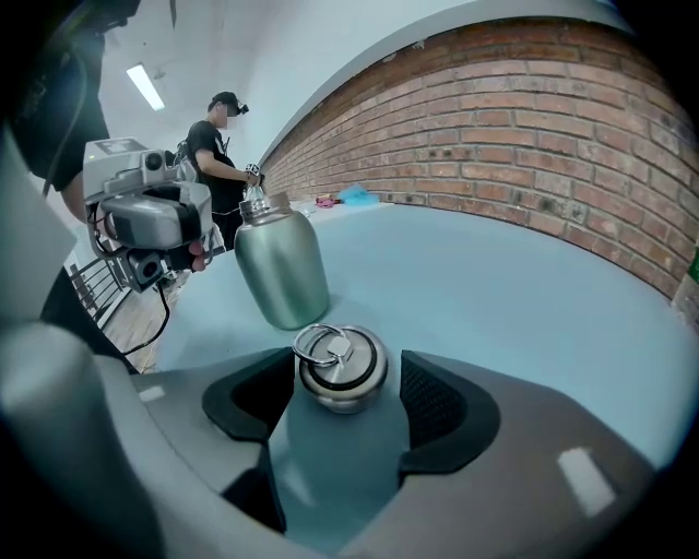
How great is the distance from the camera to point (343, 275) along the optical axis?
0.779 feet

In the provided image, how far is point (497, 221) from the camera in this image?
38.6 cm

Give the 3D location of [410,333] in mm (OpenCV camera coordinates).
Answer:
(56, 50, 138)

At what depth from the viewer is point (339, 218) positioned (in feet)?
1.781

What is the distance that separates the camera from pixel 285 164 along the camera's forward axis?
1538 millimetres

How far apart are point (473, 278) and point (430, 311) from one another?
96 millimetres

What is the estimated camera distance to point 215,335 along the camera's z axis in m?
0.164

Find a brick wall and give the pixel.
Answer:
(525, 119)

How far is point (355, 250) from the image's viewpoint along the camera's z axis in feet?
1.016

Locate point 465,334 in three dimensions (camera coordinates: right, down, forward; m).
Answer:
(0.105, 0.050, 0.123)

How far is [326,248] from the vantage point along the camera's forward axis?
1.102 ft

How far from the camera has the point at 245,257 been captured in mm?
122

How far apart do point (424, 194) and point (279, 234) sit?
63.6 cm

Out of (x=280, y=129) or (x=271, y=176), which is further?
(x=271, y=176)

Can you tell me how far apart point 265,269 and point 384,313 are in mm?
120

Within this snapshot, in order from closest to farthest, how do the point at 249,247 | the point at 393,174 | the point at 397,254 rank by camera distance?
the point at 249,247, the point at 397,254, the point at 393,174

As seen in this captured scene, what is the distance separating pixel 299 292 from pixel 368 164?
0.824m

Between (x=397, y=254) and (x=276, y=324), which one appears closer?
(x=276, y=324)

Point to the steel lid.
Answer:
[341,363]
